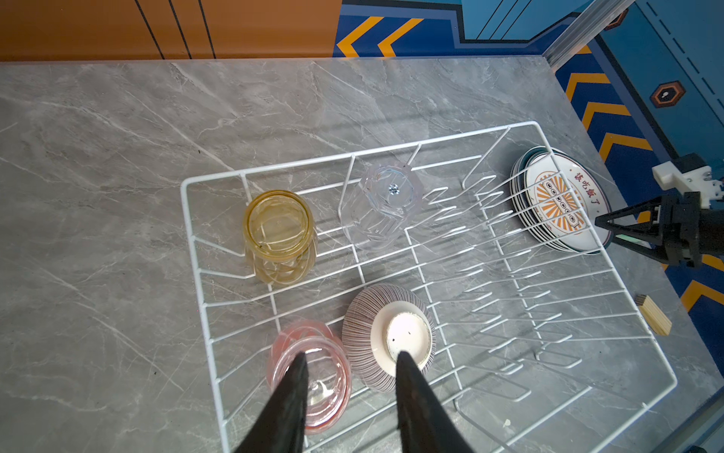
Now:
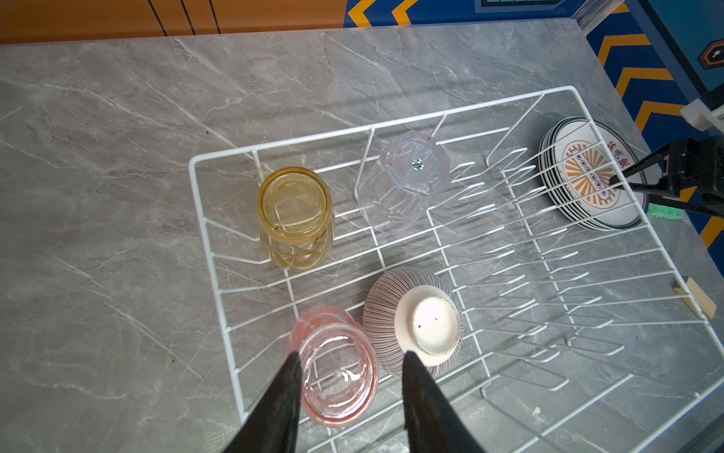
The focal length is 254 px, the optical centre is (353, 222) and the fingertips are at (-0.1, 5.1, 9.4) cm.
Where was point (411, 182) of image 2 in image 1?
[387, 205]
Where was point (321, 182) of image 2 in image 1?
[304, 204]
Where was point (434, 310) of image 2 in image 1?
[407, 324]
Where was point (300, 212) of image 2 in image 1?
[284, 230]
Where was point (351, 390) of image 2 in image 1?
[327, 401]
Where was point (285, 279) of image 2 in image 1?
[269, 294]
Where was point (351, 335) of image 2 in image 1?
[327, 348]
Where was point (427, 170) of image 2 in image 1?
[403, 194]
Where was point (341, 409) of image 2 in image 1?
[316, 418]
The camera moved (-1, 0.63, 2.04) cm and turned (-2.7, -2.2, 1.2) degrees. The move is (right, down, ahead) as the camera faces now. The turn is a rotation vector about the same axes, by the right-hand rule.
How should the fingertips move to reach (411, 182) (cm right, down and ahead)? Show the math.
In image 1: (387, 205)
Lens distortion: small
Without the rotation = (387, 205) rotated by (2.7, 2.2, -1.2) degrees = (397, 192)
Parallax in x = 397 − 411 = -14 px
Pixels from centre = 397 − 353 = 44 px
Depth = (focal length × move right − pixels from centre × move ahead) ÷ parallax = (254 × (-1) − 44 × 2.04) ÷ (-14) = (-254 − 89.76) ÷ (-14) = -343.76 ÷ (-14) = 24.6 cm
Right of the camera ≈ 5.7 cm
Down from the camera ≈ -3.6 cm
Offset = (right, down, depth) − fingertips = (5.7, -3.6, 24.6) − (-0.1, 5.1, 9.4) = (5.8, -8.7, 15.2) cm
Would the fingertips close on that exact spot? no
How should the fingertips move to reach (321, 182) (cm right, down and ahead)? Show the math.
In image 1: (304, 204)
Lens distortion: small, but non-square pixels can throw off triangulation
Depth ≈ 21.8 cm
Right of the camera ≈ -2.7 cm
Down from the camera ≈ -3.2 cm
Offset = (right, down, depth) − fingertips = (-2.7, -3.2, 21.8) − (-0.1, 5.1, 9.4) = (-2.6, -8.3, 12.4) cm
Would the fingertips close on that exact spot? no
